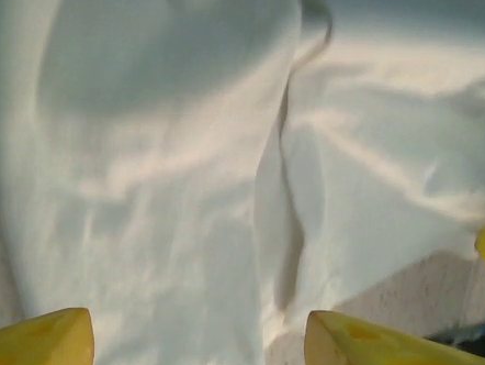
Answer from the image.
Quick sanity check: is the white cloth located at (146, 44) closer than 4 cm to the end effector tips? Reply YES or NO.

NO

